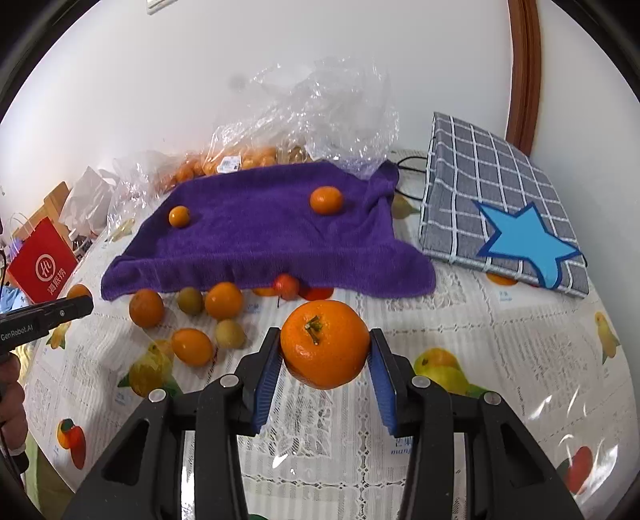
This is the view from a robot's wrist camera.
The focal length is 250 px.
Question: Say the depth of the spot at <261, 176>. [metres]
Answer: The depth is 0.362 metres.

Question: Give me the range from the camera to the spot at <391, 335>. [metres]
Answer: Maybe 0.190 metres.

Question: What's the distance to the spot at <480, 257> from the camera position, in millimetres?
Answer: Approximately 211 millimetres.

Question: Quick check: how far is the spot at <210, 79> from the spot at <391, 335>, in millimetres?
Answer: approx 602 millimetres

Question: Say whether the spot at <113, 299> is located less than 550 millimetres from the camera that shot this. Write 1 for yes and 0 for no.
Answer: 1

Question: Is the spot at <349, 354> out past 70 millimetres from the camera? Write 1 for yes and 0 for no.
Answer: 1

